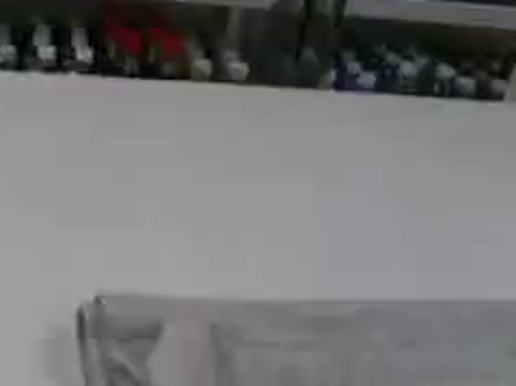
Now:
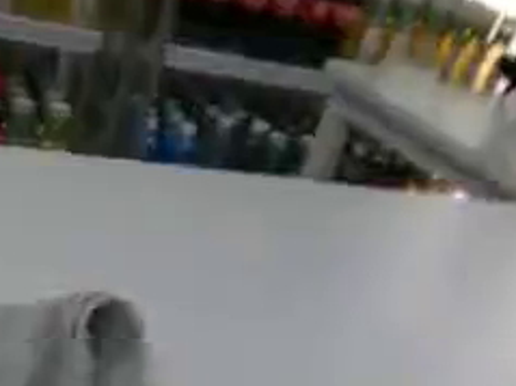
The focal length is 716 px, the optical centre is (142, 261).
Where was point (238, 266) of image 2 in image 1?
[484, 184]
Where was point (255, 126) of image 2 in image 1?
[441, 72]
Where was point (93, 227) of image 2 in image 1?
[333, 152]
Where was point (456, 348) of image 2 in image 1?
out of view
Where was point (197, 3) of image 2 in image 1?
out of view
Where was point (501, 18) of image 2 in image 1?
out of view
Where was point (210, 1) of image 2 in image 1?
out of view
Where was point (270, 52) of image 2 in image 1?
out of view
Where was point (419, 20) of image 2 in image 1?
out of view
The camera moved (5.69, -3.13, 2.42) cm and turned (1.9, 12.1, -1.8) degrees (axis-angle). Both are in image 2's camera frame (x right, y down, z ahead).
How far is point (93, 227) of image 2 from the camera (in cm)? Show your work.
In image 1: (333, 152)
Lens distortion: small
Corrected for the turn = (333, 152) rotated by (-1.9, -12.1, 1.8) degrees = (180, 183)
Shift in x = 180 - 93 = 87 px
Pixels from centre = 180 - 142 = 38 px
Depth = (focal length * move right - pixels from centre * move ahead) / shift = (716 * 5.69 - 38 * 2.42) / 87 = (4074.04 - 91.96) / 87 = 3982.08 / 87 = 45.8 cm
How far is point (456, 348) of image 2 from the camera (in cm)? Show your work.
In image 1: out of view, so can't triangulate
Estimated depth: about 44.9 cm
